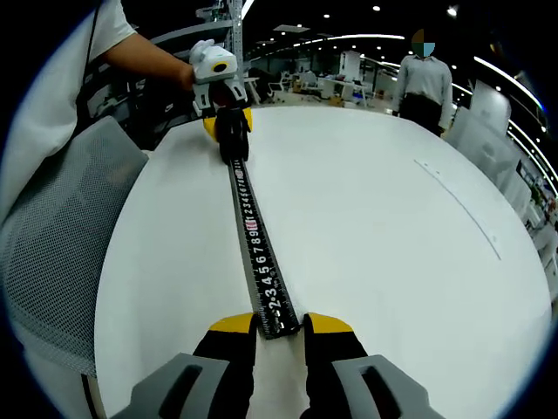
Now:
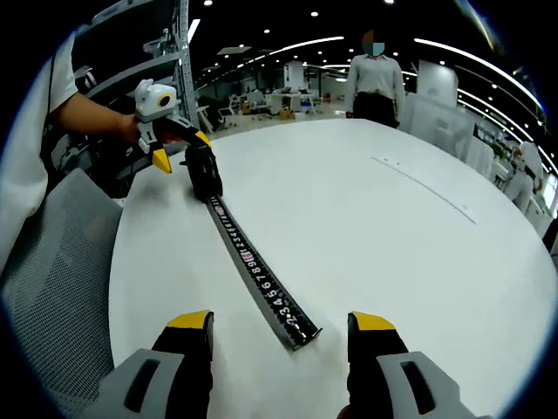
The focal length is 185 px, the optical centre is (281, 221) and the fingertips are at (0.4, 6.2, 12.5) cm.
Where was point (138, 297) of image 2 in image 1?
[138, 245]
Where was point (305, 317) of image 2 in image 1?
[289, 306]
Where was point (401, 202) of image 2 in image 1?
[431, 213]
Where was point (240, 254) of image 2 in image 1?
[244, 220]
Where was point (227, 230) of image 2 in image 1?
[239, 194]
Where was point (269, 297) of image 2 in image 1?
[260, 273]
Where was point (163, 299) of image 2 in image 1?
[160, 252]
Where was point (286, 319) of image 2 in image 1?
[269, 301]
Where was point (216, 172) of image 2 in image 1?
[244, 135]
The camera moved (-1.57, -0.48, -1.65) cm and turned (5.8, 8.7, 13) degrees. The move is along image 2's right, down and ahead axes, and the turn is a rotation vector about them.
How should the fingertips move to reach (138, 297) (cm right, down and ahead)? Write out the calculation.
Match in image 1: (138, 245)
Lens distortion: too large to triangulate
Depth: about 15.3 cm
Right of the camera: about -16.6 cm
Down from the camera: about 8.8 cm
Offset = (right, down, depth) - fingertips = (-16.6, 8.8, 15.3) - (0.4, 6.2, 12.5) = (-17.0, 2.6, 2.8) cm
Between the fingers? no
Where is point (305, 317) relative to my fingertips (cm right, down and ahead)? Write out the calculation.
Match in image 1: (289, 306)
Lens distortion: small
With the camera's turn undone = (289, 306) rotated by (-5.8, -8.7, -13) degrees = (283, 328)
Shift in x = 283 - 305 = -22 px
Pixels from centre = 283 - 281 = 2 px
Depth = (focal length * move right - pixels from centre * move ahead) / shift = (185 * (-1.57) - 2 * (-1.65)) / (-22) = (-290.45 - (-3.3)) / (-22) = -287.15 / (-22) = 13.1 cm
Right of the camera: about 1.8 cm
Down from the camera: about 7.6 cm
Offset = (right, down, depth) - fingertips = (1.8, 7.6, 13.1) - (0.4, 6.2, 12.5) = (1.4, 1.4, 0.6) cm
Between the fingers? maybe
